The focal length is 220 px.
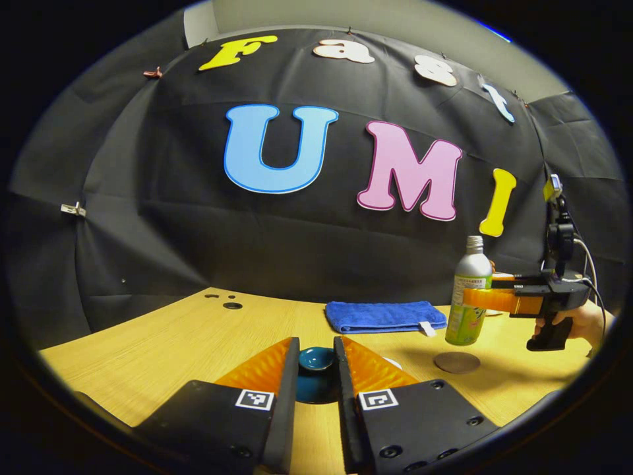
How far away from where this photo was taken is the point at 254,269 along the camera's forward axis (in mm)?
664

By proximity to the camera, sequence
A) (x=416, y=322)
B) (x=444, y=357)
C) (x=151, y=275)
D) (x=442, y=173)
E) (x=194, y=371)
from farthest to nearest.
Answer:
(x=442, y=173)
(x=151, y=275)
(x=416, y=322)
(x=444, y=357)
(x=194, y=371)

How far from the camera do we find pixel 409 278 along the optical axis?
69.1cm

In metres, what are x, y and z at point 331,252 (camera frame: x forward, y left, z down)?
(0.661, -0.046, 0.052)

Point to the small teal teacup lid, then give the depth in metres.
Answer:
(316, 361), 0.110 metres

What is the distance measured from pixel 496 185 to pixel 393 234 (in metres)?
0.572

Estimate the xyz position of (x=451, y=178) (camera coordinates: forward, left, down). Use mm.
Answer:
(645, -495, -252)

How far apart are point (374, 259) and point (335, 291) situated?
0.176 meters

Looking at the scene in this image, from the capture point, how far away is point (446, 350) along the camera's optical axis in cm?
34.0

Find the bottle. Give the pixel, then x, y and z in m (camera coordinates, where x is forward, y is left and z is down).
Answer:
(467, 324), at (0.235, -0.227, 0.149)

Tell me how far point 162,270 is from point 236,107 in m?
0.667

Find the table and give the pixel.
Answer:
(171, 342)

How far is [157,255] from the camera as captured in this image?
57.1 centimetres

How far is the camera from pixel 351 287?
68.6 centimetres

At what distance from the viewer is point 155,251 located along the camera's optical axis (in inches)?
22.24

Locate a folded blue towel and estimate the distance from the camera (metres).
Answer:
(386, 316), 0.525 metres

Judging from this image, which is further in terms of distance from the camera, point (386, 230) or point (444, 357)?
point (386, 230)

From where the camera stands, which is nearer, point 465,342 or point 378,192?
point 465,342

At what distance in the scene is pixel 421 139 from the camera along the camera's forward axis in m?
0.637

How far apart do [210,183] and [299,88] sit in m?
0.474

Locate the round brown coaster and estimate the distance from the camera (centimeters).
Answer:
(456, 362), 27.1 centimeters

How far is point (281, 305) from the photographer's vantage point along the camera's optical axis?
62.7 centimetres
